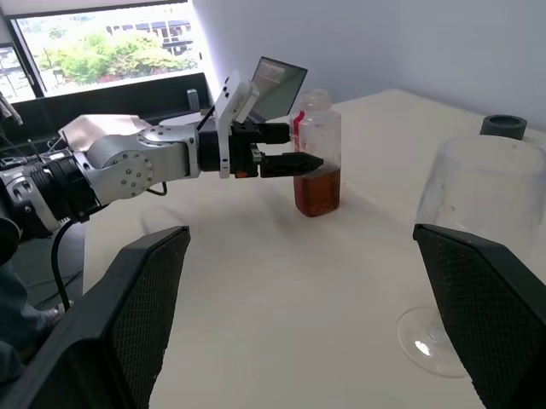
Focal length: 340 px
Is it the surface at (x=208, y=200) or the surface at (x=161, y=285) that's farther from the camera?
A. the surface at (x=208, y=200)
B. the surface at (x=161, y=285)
A. the surface at (x=208, y=200)
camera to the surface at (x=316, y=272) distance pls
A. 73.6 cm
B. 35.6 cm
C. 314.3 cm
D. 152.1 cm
B. 35.6 cm
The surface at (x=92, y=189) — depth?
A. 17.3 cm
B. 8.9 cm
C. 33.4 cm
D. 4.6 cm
C. 33.4 cm
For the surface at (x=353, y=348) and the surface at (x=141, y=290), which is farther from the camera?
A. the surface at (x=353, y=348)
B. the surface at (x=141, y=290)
A. the surface at (x=353, y=348)
